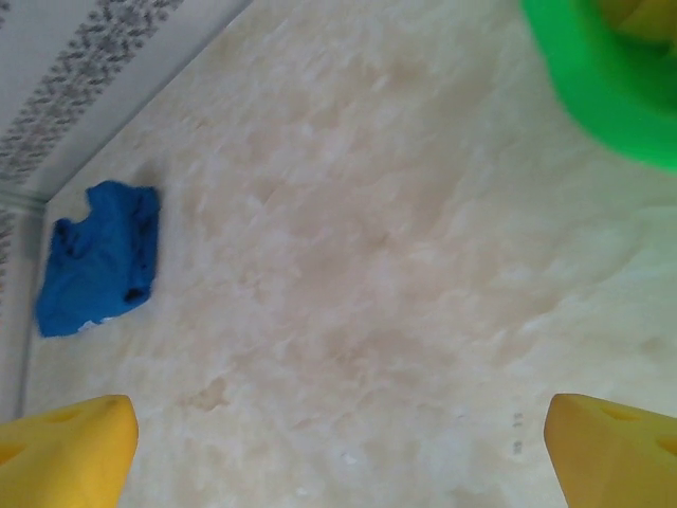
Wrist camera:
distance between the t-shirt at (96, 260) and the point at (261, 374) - 28.7 centimeters
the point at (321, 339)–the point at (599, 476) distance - 25.0 centimeters
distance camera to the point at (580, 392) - 20.8 centimeters
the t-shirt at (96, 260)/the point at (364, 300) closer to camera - the point at (364, 300)
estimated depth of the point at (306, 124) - 37.7 centimeters
